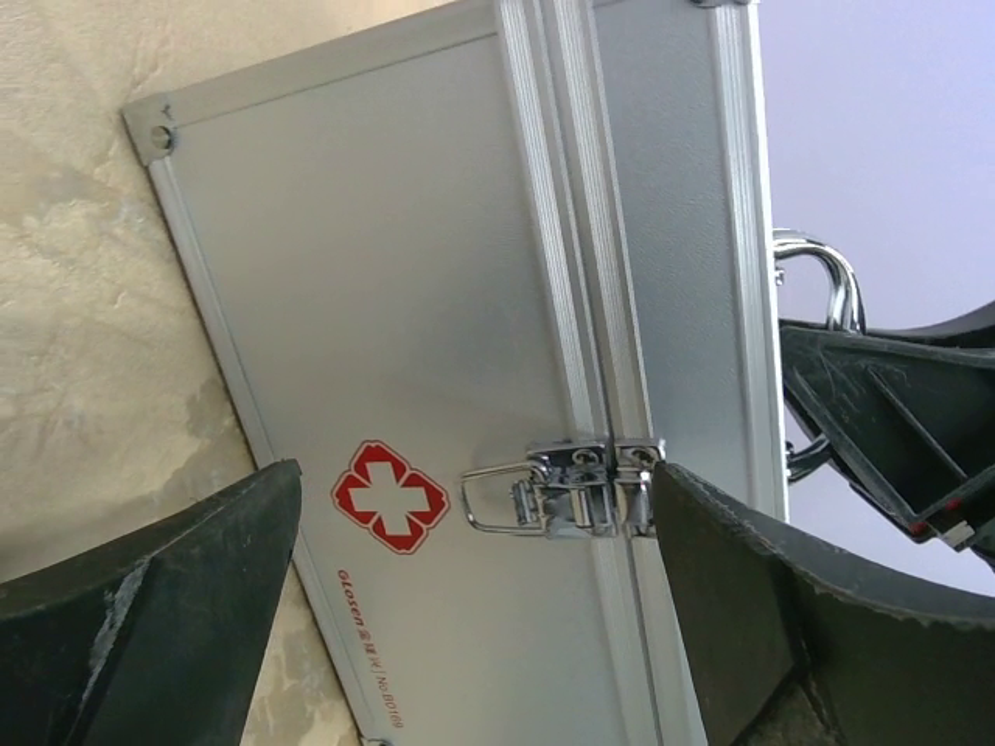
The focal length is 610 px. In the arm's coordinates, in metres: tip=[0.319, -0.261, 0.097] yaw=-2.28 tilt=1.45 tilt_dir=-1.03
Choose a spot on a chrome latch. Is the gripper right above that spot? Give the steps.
Chrome latch: at (576, 490)
Where the gripper would land: (196, 501)
Gap right in the image ≈ 0.017 m
Gap up in the image ≈ -0.001 m
Image right, in the arm's axes = (cos(yaw), sin(yaw)) = (cos(-2.28), sin(-2.28)) = (-0.651, -0.759)
Image up, in the arm's axes = (-sin(yaw), cos(yaw)) = (0.759, -0.651)
Move = gap right · image right + gap up · image up = 0.017 · (-0.651, -0.759) + (-0.001) · (0.759, -0.651) = (-0.012, -0.012) m
New position = tip + move = (0.319, -0.261) + (-0.012, -0.012) = (0.307, -0.273) m
Distance to move = √((-0.012)² + (-0.012)²) = 0.017 m
Lined up (within 0.02 m)? 0.017 < 0.02, so yes
